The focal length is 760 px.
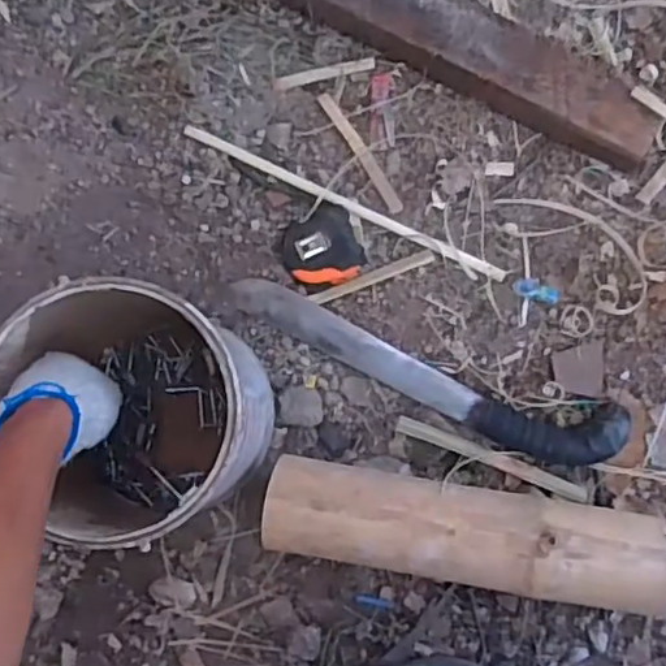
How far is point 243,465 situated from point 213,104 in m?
0.350

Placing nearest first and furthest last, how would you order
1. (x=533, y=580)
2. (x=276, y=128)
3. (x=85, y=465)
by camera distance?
1. (x=533, y=580)
2. (x=85, y=465)
3. (x=276, y=128)

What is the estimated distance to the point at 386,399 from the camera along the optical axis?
2.296 ft

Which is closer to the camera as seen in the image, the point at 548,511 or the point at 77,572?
the point at 548,511

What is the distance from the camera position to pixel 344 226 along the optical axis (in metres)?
0.696

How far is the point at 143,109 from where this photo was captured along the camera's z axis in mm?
730

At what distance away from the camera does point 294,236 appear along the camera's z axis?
0.694m

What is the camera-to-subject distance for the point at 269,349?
71.8 cm

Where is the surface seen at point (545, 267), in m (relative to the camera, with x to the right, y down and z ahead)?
(0.198, -0.061, 0.699)

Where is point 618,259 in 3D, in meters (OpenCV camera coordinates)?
(0.262, -0.067, 0.691)

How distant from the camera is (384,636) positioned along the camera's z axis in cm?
66.8

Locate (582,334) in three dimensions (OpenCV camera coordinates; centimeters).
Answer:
(22.8, 0.2, 68.9)

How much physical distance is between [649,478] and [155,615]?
1.502 feet

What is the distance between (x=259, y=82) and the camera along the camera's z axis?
739mm

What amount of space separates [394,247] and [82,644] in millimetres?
458

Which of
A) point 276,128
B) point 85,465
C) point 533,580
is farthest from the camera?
point 276,128

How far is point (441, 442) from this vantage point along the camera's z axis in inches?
27.01

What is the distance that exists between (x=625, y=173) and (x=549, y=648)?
0.435 metres

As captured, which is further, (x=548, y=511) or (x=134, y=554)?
(x=134, y=554)

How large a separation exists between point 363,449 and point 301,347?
4.39 inches

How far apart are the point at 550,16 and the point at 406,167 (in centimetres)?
19.4

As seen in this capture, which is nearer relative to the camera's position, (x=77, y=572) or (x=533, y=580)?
(x=533, y=580)

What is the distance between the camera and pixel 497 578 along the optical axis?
0.593 m
